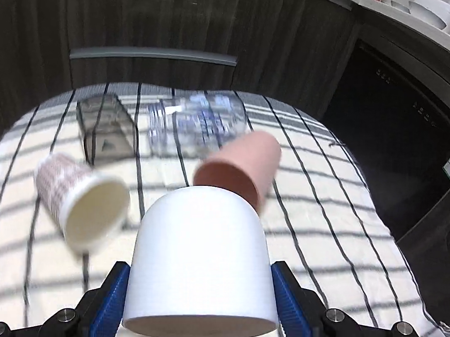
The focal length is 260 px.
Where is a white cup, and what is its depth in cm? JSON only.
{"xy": [199, 275], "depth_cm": 8.3}
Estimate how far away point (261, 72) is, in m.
0.82
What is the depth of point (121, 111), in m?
0.29
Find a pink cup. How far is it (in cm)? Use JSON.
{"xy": [243, 169], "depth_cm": 22.2}
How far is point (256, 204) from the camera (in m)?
0.23
